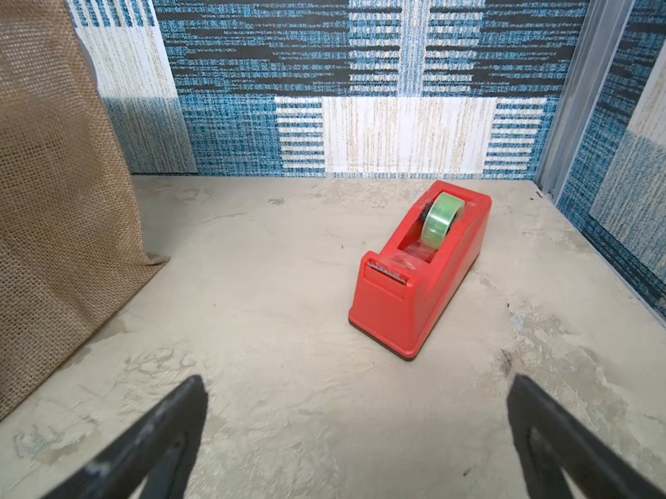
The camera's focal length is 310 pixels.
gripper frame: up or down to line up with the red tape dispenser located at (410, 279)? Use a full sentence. For pointing at the red tape dispenser located at (410, 279), the required vertical shift in the end effector's frame is down.
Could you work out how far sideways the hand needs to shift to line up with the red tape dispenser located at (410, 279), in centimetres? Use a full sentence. The left/right gap between the gripper fingers and the red tape dispenser located at (410, 279) measures 3.3cm to the right.
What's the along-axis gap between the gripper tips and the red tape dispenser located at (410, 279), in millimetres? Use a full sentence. To be level with the red tape dispenser located at (410, 279), the gripper must still advance 105mm.
